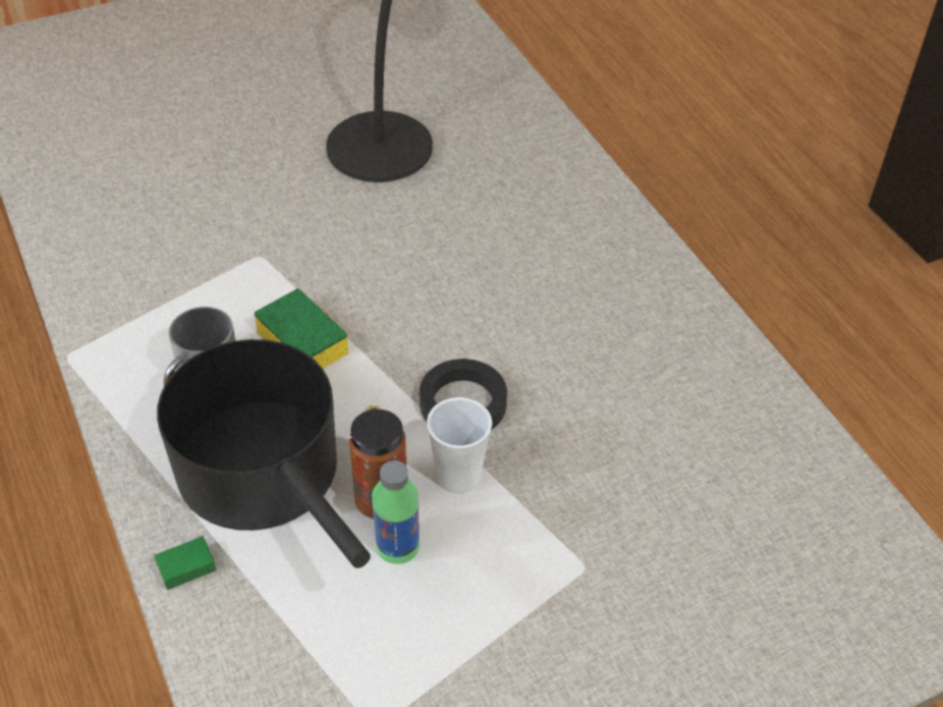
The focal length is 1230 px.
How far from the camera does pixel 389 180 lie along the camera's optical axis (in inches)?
72.45

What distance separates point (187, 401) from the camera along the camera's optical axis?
58.21 inches

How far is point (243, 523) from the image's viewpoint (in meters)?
1.416

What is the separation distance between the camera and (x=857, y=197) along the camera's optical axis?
3.025 m

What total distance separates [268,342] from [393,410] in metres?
0.186

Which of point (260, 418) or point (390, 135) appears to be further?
point (390, 135)

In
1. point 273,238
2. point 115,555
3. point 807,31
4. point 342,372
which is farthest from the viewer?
point 807,31

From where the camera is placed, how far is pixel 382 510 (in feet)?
4.358

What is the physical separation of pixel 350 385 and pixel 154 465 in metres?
0.262

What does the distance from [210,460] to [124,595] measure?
0.881m

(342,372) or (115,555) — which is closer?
(342,372)

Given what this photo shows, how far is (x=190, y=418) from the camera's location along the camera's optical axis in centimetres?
149.9

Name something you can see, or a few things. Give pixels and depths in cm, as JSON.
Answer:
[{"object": "block", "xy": [185, 563], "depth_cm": 137.2}, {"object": "jar", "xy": [372, 452], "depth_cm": 134.2}]

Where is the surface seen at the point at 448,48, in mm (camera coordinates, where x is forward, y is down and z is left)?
(2083, -516, 39)

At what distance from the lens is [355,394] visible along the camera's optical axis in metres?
1.568

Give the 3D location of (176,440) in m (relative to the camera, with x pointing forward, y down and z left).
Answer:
(1.476, 0.104, 0.354)

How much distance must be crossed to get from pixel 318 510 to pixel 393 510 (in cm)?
8.3

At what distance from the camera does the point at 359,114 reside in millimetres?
1929
